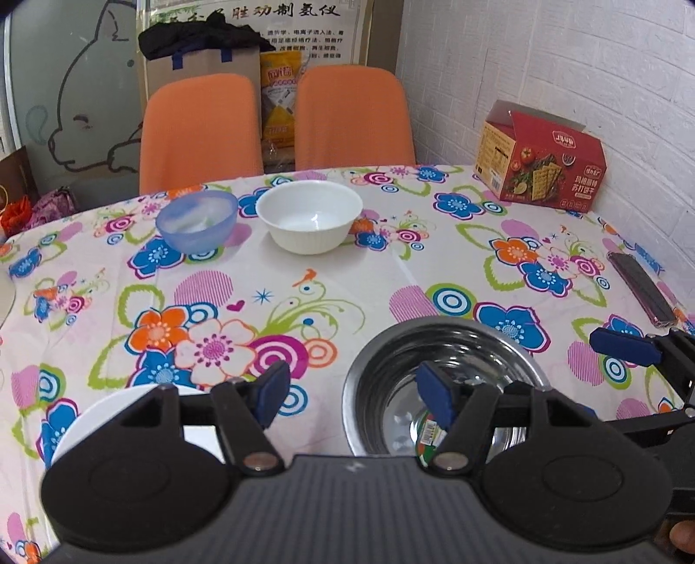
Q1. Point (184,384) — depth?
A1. Roughly 22.0 cm

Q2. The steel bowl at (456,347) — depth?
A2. Roughly 23.1 cm

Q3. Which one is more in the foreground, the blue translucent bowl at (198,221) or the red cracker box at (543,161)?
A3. The blue translucent bowl

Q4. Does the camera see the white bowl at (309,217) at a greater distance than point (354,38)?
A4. No

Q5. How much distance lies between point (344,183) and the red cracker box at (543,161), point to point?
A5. Roughly 33.5 cm

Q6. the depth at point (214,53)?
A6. Roughly 80.8 cm

